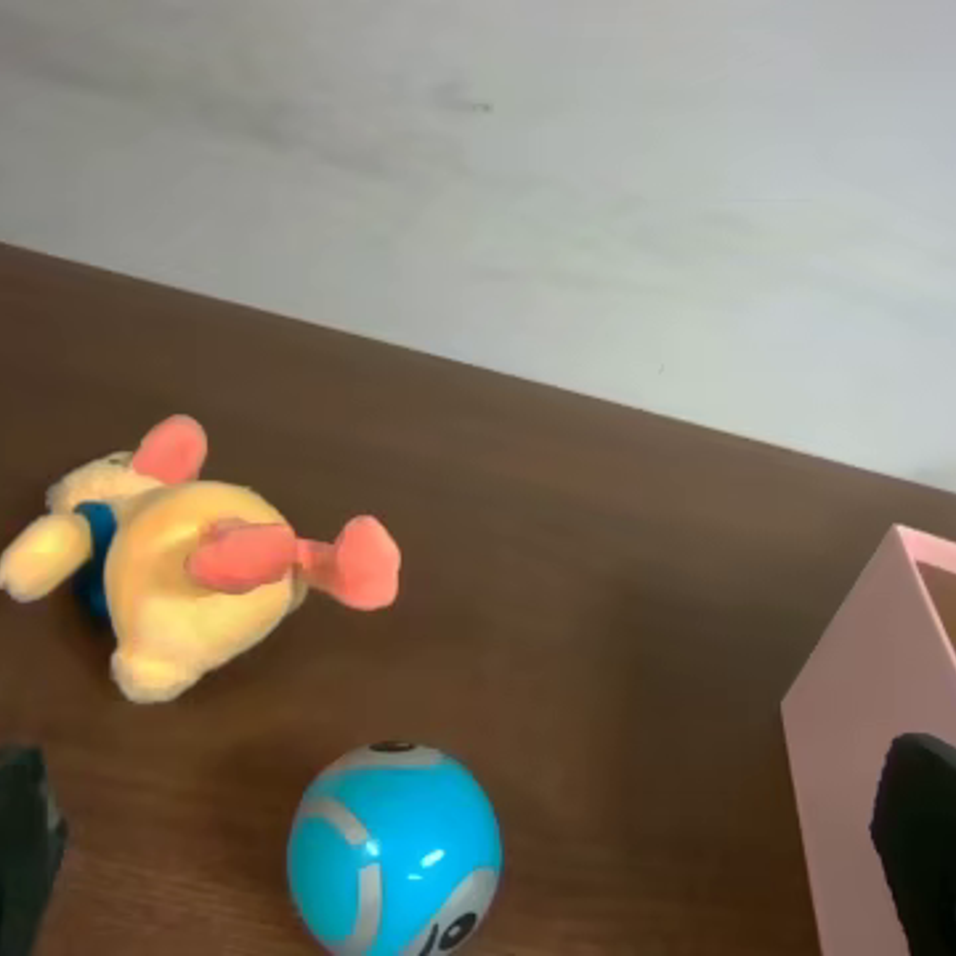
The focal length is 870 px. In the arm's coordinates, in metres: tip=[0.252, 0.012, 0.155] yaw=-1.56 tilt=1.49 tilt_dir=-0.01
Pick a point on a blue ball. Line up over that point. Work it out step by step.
Blue ball: at (394, 835)
Going straight down, the gripper lands: below the image
Offset right in the image ≈ 0.009 m
Offset up in the image ≈ 0.075 m
Image right, in the arm's axes = (cos(yaw), sin(yaw)) = (cos(-1.56), sin(-1.56)) = (0.011, -1.000)
Image up, in the arm's axes = (-sin(yaw), cos(yaw)) = (1.000, 0.011)
Move = offset right * image right + offset up * image up = 0.009 * (0.011, -1.000) + 0.075 * (1.000, 0.011) = (0.075, -0.008) m
Target = tip + move = (0.252, 0.012) + (0.075, -0.008) = (0.327, 0.004) m
Length of the move = sqrt(0.075^2 + (-0.008)^2) = 0.075 m
Already lined up (within 0.02 m)? 0.075 >= 0.02, so no
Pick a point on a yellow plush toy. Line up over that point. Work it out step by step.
Yellow plush toy: at (192, 566)
Going straight down, the gripper lands: below the image
Offset right in the image ≈ -0.061 m
Offset up in the image ≈ 0.141 m
Image right, in the arm's axes = (cos(yaw), sin(yaw)) = (cos(-1.56), sin(-1.56)) = (0.011, -1.000)
Image up, in the arm's axes = (-sin(yaw), cos(yaw)) = (1.000, 0.011)
Move = offset right * image right + offset up * image up = -0.061 * (0.011, -1.000) + 0.141 * (1.000, 0.011) = (0.140, 0.063) m
Target = tip + move = (0.252, 0.012) + (0.140, 0.063) = (0.392, 0.075) m
Length of the move = sqrt(0.140^2 + 0.063^2) = 0.154 m
Already lined up (within 0.02 m)? 0.154 >= 0.02, so no
